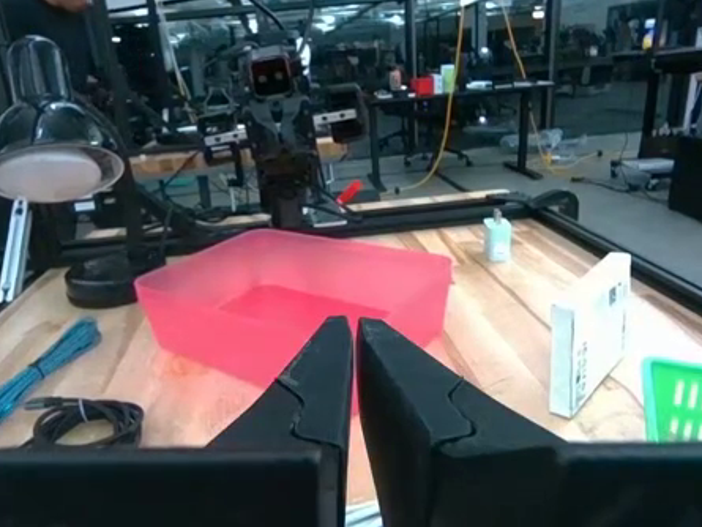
estimated depth of the spot at (x=679, y=297) = 20 inches
the spot at (x=688, y=44) distance from lens = 141 inches
distance the spot at (x=201, y=294) to the spot at (x=426, y=370) = 20 inches
the spot at (x=590, y=70) depth = 167 inches
Euclidean distance the spot at (x=48, y=496) to the spot at (x=590, y=70) = 192 inches
depth to the spot at (x=201, y=294) = 22 inches
the spot at (x=426, y=370) z-depth = 3 inches
estimated depth of the spot at (x=616, y=349) = 16 inches
